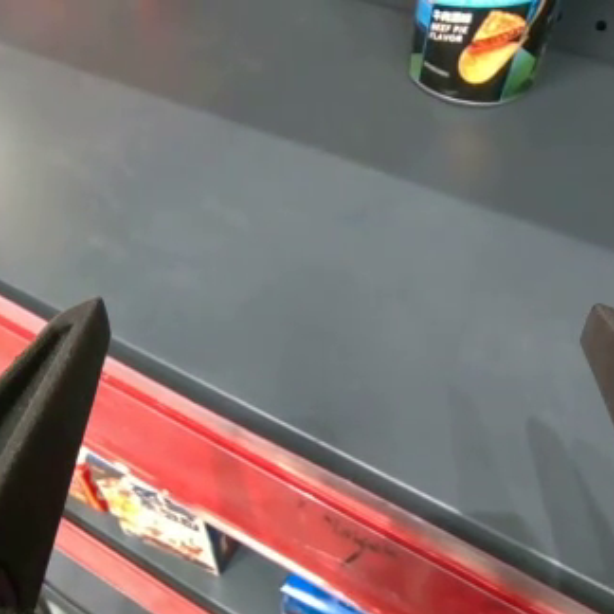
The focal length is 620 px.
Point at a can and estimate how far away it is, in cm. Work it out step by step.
Pixel: (480, 36)
Edge pixels: (412, 52), (542, 52)
Span in pixels = 542 - 412 = 130 px
Actual span ≈ 6.5 cm
Distance from the camera = focal length × actual span / span in pixels = 620 × 6.5 / 130 = 31.0 cm
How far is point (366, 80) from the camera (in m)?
0.32
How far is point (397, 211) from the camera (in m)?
0.25
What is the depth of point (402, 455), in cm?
19.4
